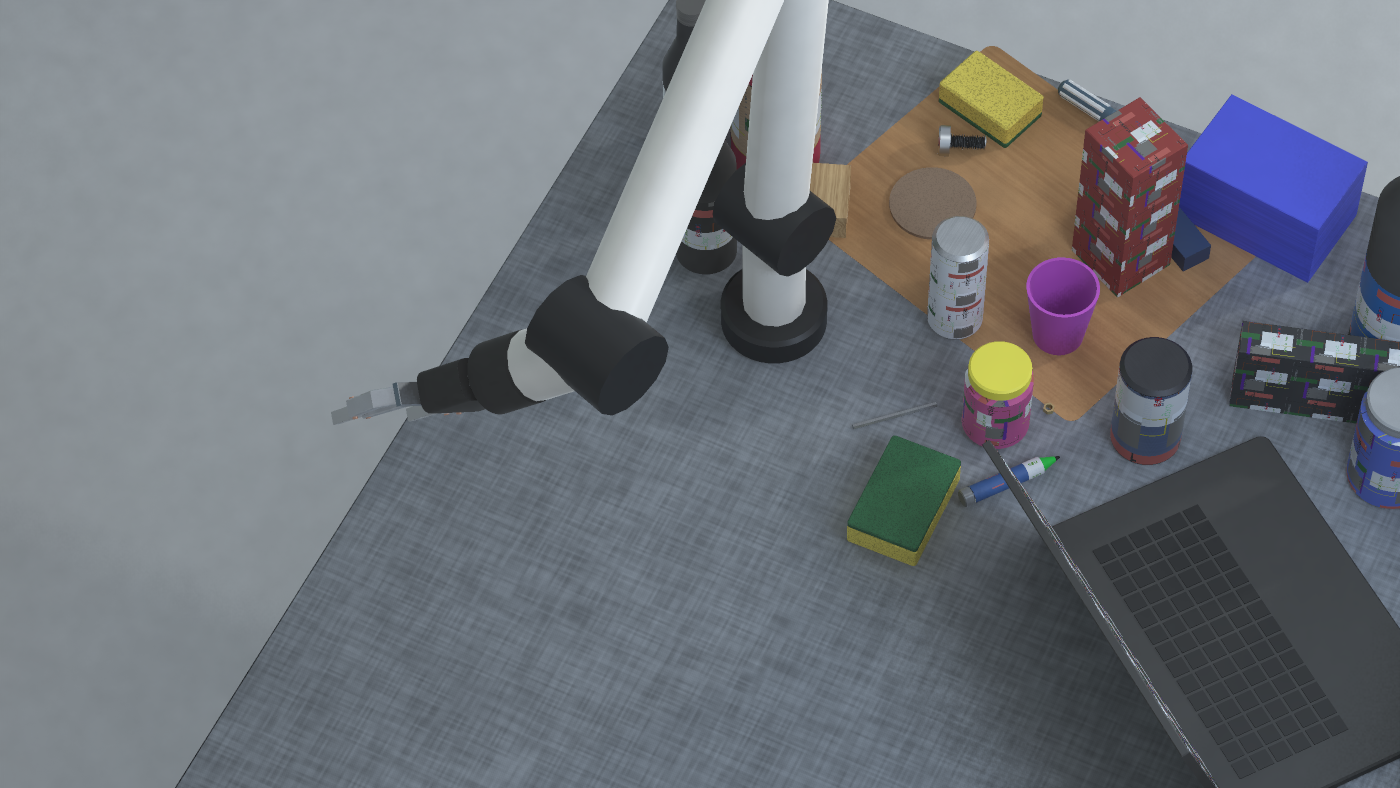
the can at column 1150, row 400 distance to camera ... 3.46 m
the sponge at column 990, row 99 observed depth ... 3.76 m
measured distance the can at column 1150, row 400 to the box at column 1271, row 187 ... 0.29 m
